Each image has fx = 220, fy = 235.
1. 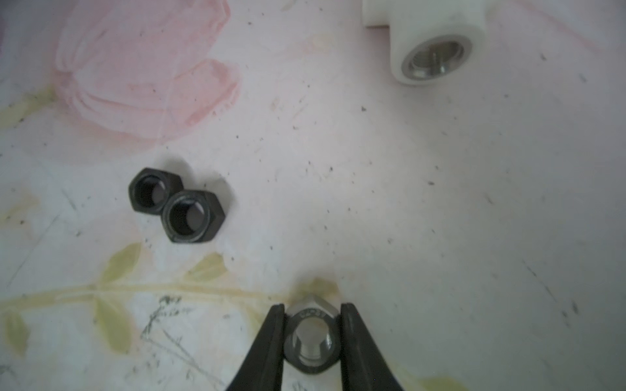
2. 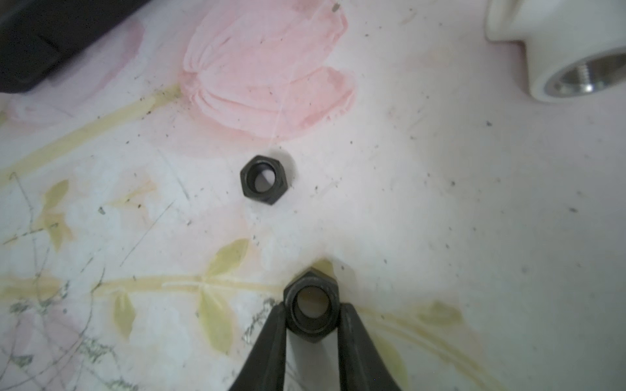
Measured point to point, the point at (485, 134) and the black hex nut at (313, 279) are 11.0 centimetres apart.
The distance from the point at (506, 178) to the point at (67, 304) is 23.1 centimetres.
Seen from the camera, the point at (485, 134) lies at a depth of 11.2 centimetres.
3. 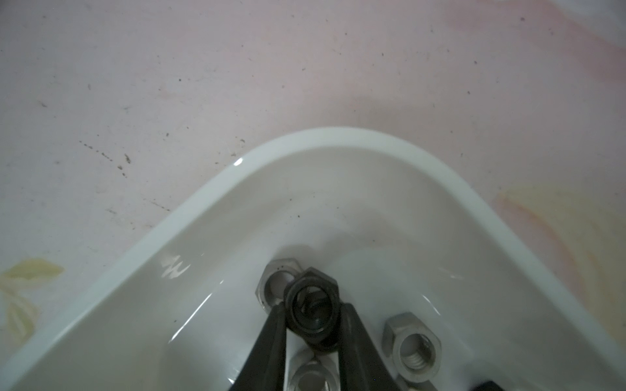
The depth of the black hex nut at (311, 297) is 9.5 centimetres.
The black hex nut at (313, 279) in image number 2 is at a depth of 9.6 centimetres.
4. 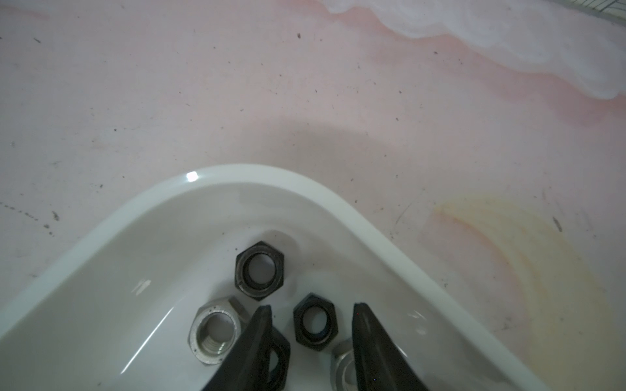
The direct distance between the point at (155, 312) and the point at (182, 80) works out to 13.0 centimetres.
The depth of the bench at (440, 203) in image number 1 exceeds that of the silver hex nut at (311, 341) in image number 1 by 2.1 centimetres.
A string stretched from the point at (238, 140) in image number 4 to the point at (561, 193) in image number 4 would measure 21.8 centimetres.
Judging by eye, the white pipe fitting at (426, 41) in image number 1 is 9.6 centimetres from the camera.
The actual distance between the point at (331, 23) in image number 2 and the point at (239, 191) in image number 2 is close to 11.3 centimetres.
